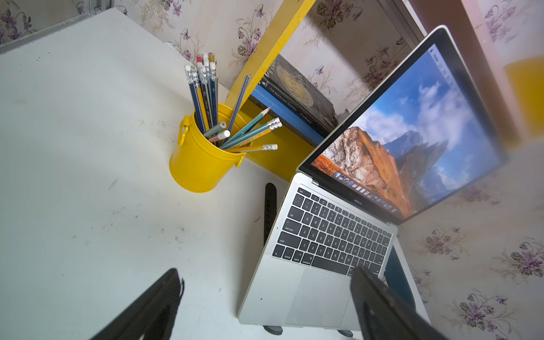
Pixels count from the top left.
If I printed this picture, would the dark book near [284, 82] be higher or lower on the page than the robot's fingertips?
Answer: higher
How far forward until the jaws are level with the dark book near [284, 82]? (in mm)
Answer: 359 mm
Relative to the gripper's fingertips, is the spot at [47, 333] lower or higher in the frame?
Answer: lower
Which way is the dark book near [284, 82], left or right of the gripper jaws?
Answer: right
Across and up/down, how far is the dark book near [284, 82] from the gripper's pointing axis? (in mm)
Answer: 32 mm to the right; 59 mm up
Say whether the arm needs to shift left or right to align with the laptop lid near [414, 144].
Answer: right
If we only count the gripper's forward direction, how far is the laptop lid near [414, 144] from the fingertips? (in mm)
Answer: 190 mm
